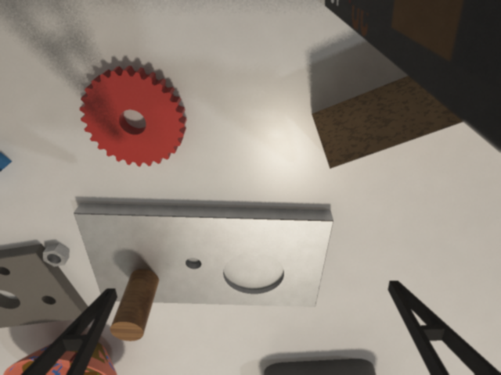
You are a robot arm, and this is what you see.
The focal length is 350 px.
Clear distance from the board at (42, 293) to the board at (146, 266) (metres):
0.022
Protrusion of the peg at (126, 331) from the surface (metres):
0.037
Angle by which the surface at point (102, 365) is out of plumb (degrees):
35
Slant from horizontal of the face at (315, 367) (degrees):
90
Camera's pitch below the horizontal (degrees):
55
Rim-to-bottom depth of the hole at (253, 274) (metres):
0.004
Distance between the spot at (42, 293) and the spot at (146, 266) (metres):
0.080
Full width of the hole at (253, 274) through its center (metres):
0.038
